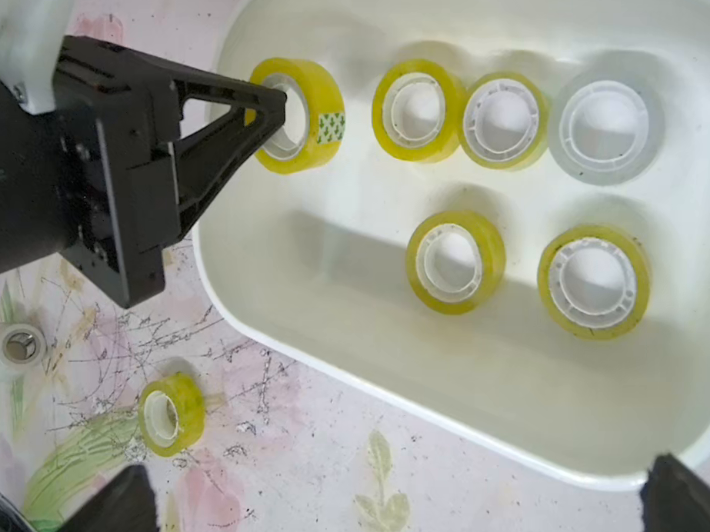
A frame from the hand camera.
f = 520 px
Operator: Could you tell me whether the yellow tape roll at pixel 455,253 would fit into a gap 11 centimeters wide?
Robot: yes
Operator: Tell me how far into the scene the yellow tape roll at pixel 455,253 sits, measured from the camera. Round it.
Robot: 11 inches
